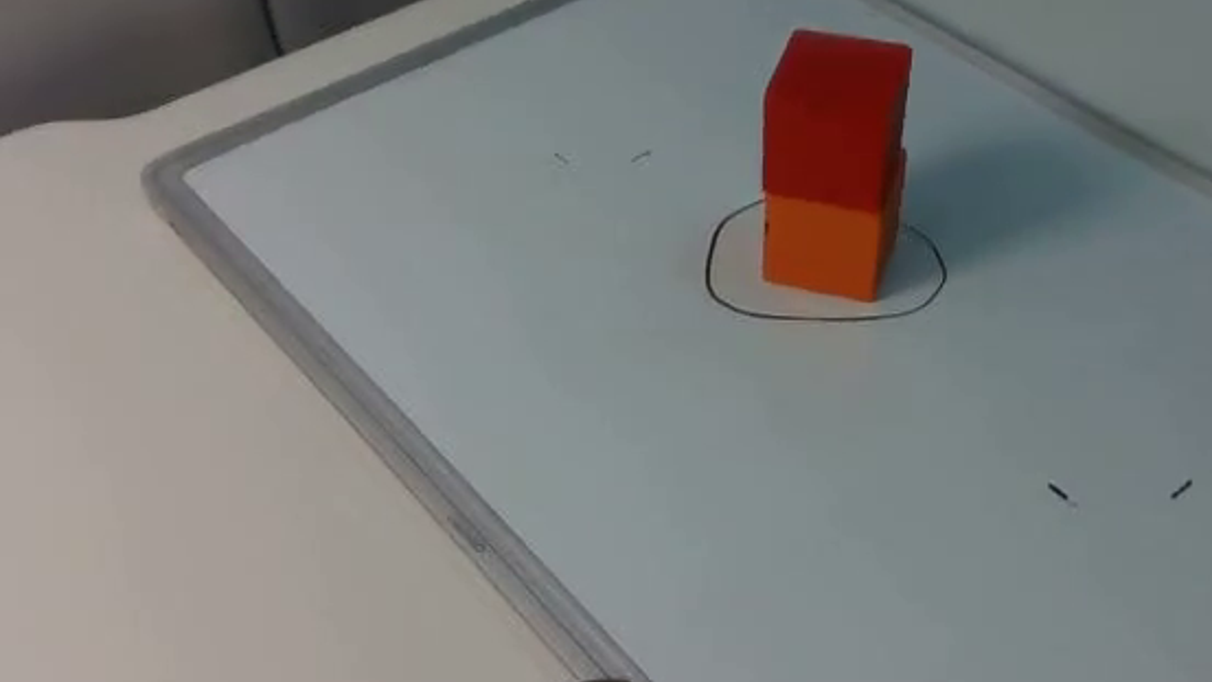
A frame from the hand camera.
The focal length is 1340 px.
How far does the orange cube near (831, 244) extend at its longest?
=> 4.3 in
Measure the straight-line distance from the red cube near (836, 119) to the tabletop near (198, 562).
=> 11.6 in
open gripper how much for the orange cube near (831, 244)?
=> 2.3 in
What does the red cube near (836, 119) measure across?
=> 2.1 in
